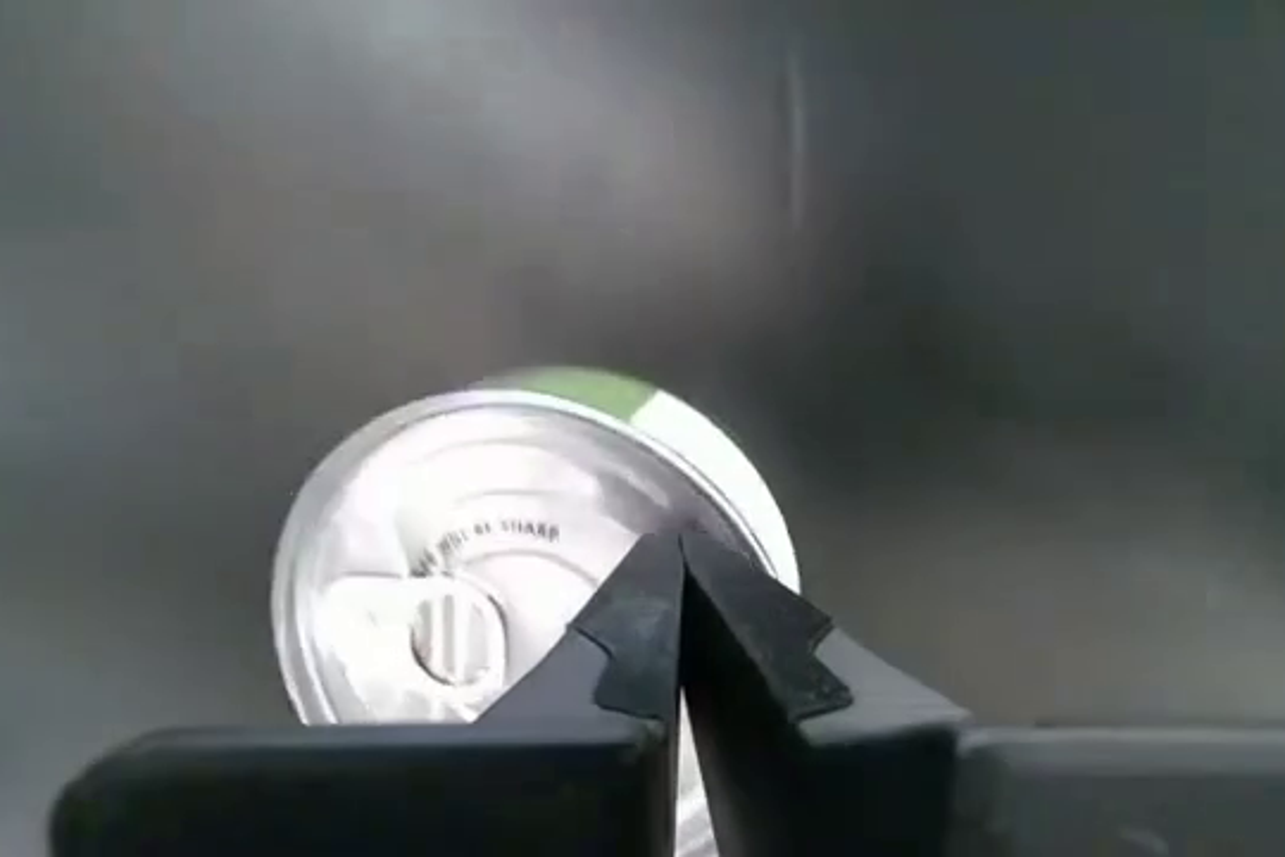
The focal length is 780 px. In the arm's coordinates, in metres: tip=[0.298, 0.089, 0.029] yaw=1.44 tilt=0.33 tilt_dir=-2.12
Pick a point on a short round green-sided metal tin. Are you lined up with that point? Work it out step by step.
Short round green-sided metal tin: pixel (527, 572)
Going straight down, the gripper lands at: (727, 491)
Error right in the picture ~ -0.025 m
Error up in the picture ~ -0.005 m
Picture right, in the arm's axes = (cos(yaw), sin(yaw)) = (cos(1.44), sin(1.44)) = (0.130, 0.991)
Picture up, in the arm's axes = (-sin(yaw), cos(yaw)) = (-0.991, 0.130)
Move = error right * picture right + error up * picture up = -0.025 * (0.130, 0.991) + (-0.005) * (-0.991, 0.130) = (0.002, -0.025) m
Target = tip + move = (0.298, 0.089) + (0.002, -0.025) = (0.300, 0.064) m
Length of the move = sqrt(0.002**2 + (-0.025)**2) = 0.025 m
Lined up (within 0.02 m)? 0.025 >= 0.02, so no
